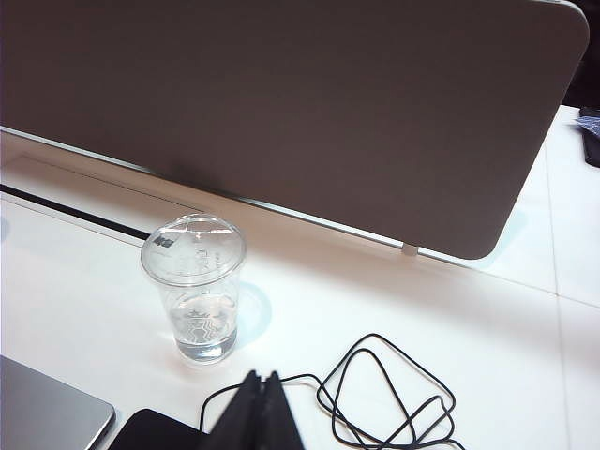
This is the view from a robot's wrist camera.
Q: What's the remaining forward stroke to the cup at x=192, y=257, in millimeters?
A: It's 249 mm.
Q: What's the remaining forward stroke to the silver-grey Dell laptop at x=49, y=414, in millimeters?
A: It's 176 mm.
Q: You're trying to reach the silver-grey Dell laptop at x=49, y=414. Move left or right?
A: I'd say left.
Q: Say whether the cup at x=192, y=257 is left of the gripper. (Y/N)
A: Y
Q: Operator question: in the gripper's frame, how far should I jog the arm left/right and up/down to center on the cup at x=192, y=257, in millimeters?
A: Shift 99 mm left and 146 mm down.
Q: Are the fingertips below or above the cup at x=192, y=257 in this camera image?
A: In the camera image, the fingertips are below the cup at x=192, y=257.
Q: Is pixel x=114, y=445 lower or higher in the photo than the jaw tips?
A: Pixel x=114, y=445 is lower in the photo.
